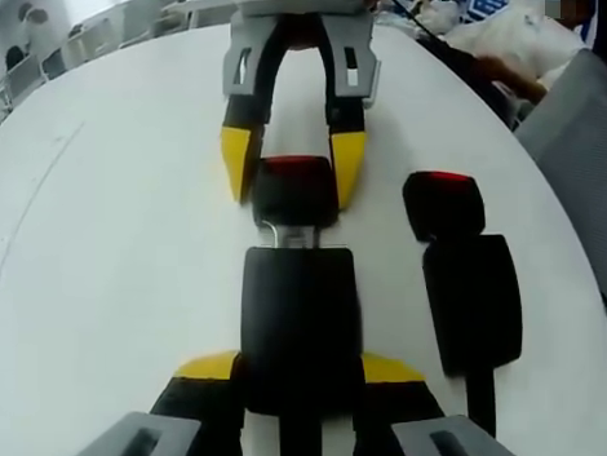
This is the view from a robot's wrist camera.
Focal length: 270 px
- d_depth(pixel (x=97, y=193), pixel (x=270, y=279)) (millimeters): 74
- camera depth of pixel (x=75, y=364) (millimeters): 108
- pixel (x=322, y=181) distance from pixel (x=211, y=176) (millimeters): 89
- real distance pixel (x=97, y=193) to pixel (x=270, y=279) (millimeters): 188
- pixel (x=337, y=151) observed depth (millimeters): 160
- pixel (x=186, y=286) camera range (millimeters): 147
